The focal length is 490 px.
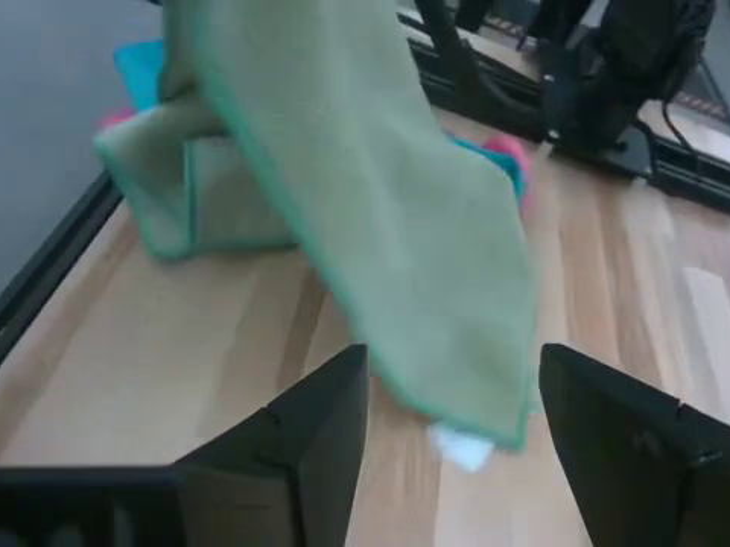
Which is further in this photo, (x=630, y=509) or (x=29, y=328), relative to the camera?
(x=29, y=328)

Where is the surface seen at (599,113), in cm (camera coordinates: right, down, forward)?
(23.1, -15.8, 46.5)

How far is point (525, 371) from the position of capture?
32.0 centimetres

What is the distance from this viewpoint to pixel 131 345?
0.915 ft

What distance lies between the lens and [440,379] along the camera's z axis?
302 millimetres

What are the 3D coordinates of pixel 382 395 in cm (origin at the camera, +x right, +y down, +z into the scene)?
(1.1, 7.3, 29.6)

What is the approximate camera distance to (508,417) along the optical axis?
302 millimetres

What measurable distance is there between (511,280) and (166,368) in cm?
23.0

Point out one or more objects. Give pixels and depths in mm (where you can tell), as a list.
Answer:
- light green towel (377, 215)
- small white tag (463, 447): 288 mm

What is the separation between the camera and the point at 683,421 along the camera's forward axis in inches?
2.57

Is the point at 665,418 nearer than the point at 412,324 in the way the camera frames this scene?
Yes

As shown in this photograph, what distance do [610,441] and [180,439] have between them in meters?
0.231

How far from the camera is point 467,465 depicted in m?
0.282

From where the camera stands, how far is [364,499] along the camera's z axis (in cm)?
25.8

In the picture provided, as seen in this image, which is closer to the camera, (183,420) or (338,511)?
(338,511)

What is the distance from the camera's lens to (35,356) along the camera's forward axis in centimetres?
26.5

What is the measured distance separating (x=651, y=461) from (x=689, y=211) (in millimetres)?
544

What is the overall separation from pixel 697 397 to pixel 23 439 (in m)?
0.427
